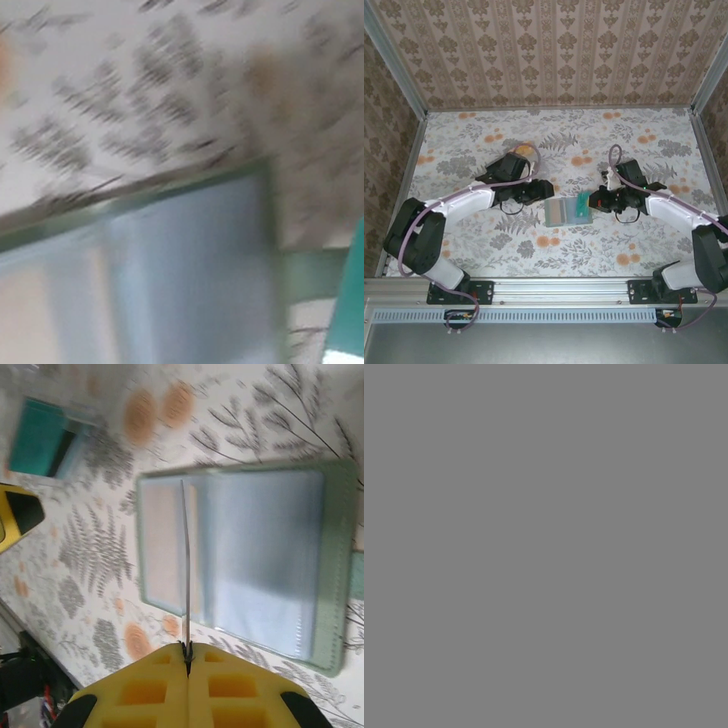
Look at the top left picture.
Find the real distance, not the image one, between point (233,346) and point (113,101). 97 mm.
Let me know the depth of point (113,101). 195 mm.
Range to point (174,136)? 213 mm.
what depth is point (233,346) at 227 mm.
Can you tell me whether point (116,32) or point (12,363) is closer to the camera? Point (12,363).
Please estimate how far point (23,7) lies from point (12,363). 94 mm.
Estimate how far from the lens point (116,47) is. 196 mm.
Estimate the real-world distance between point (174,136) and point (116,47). 35 mm.
